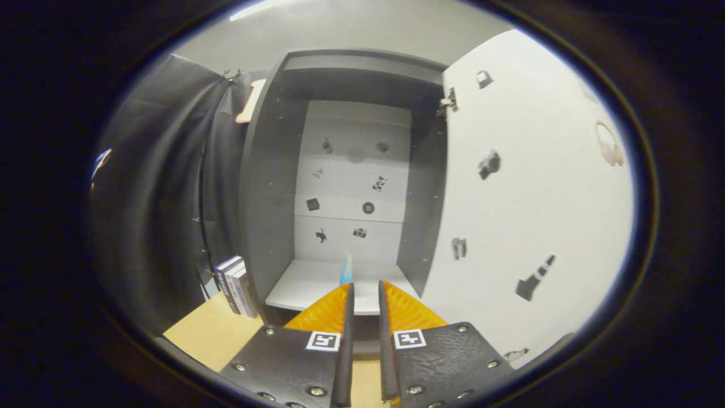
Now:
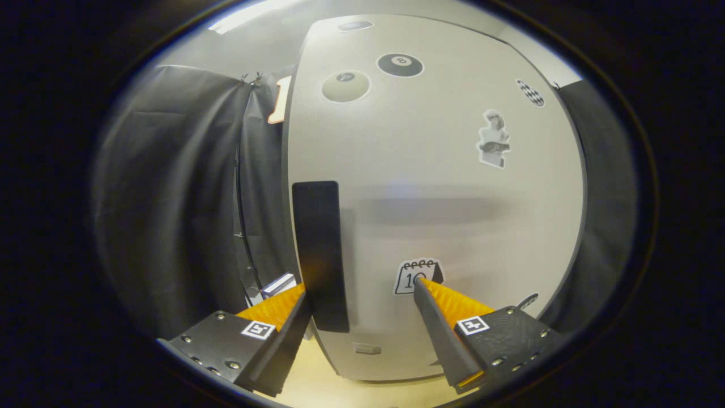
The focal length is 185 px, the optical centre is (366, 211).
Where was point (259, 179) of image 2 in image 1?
[220, 169]
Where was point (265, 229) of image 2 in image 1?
[219, 217]
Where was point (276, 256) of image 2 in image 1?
[227, 241]
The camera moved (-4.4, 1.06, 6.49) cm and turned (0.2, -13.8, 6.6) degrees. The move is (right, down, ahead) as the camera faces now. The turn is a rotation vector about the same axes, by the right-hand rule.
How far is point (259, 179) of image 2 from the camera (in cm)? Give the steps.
In image 1: (220, 169)
Lens distortion: too large to triangulate
Estimated depth ≈ 69.4 cm
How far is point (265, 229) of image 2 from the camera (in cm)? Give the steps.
In image 1: (219, 217)
Lens distortion: too large to triangulate
Estimated depth ≈ 73.3 cm
